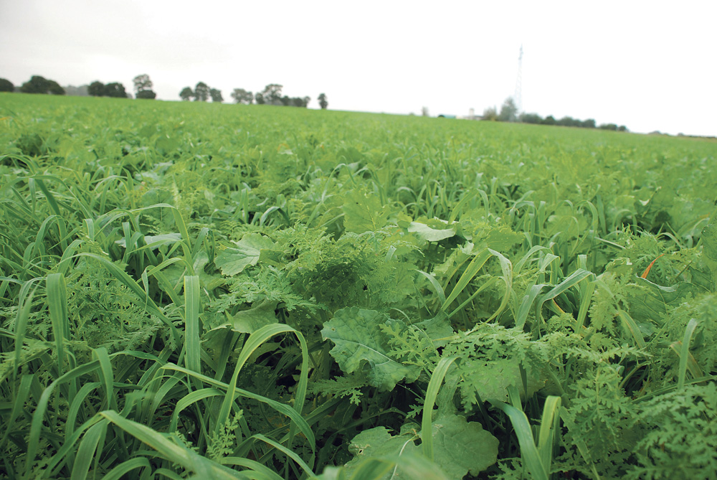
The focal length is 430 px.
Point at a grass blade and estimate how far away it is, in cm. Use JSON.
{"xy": [431, 403], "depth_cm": 40.8}
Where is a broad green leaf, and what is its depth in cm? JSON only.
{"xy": [366, 346], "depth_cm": 51.8}
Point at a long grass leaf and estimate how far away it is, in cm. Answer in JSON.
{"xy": [259, 398], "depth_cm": 47.2}
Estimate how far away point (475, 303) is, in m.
0.707
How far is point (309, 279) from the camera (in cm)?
57.1
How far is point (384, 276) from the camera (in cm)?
57.8
